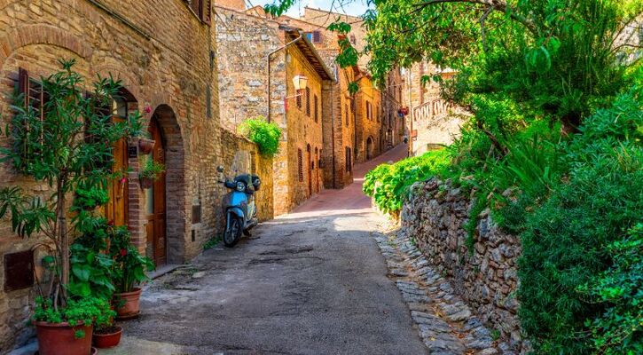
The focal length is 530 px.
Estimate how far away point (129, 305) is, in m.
4.76
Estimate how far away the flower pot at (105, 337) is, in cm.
398.6
